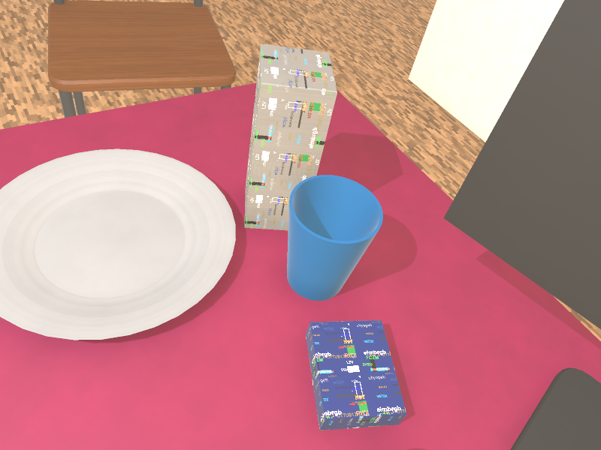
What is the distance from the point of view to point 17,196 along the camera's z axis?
52.3 centimetres

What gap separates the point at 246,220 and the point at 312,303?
0.413 feet

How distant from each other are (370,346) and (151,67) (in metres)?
0.982

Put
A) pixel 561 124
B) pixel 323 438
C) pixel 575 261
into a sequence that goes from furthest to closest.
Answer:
pixel 323 438 > pixel 575 261 > pixel 561 124

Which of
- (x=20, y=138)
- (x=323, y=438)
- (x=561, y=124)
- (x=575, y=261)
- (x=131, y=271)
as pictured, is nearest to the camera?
(x=561, y=124)

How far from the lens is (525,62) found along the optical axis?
177.5cm

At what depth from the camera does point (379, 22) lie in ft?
8.785

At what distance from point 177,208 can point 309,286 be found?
0.188 meters

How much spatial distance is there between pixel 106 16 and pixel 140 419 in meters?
1.235

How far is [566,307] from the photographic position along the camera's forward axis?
1.487 metres

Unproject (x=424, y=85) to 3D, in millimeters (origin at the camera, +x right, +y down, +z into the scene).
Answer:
(572, -645, 2215)

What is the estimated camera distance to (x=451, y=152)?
6.380 ft

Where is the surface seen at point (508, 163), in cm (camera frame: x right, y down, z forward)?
(15.4, -4.5, 35.6)

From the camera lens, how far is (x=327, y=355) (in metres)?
0.443

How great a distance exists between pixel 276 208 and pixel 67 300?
23.2cm

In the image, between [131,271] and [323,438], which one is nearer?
[323,438]

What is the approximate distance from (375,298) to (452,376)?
111 mm

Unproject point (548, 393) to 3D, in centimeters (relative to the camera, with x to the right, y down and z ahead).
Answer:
(24.4, 16.6, 47.3)

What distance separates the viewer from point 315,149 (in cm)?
48.6

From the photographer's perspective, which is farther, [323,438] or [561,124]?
[323,438]

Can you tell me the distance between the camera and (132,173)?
58.2 cm

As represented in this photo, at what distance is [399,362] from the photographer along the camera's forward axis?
0.480 m

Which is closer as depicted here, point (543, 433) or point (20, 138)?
point (543, 433)
